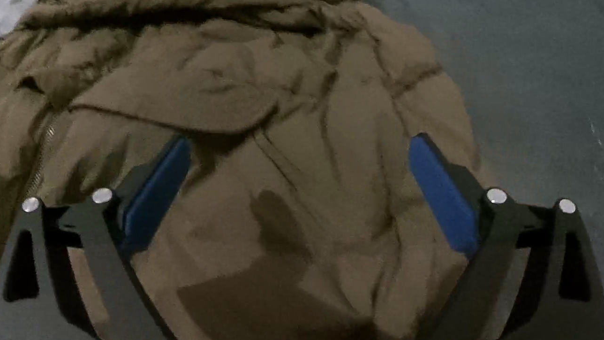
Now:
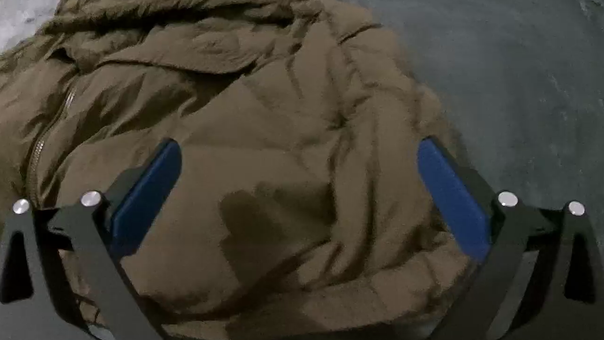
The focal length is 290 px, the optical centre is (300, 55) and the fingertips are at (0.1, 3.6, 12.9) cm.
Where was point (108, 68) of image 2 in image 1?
[84, 118]
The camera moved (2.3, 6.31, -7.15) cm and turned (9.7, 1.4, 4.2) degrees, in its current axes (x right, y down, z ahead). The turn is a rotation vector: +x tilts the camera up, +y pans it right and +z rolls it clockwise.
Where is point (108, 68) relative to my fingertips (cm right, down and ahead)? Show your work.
In image 1: (84, 118)
Lens distortion: too large to triangulate
Depth by eye ~ 20.5 cm
Right of the camera ~ -16.2 cm
Down from the camera ~ 1.1 cm
Offset = (right, down, depth) - fingertips = (-16.2, 1.1, 20.5) - (0.1, 3.6, 12.9) = (-16.3, -2.5, 7.6) cm
Between the fingers? no
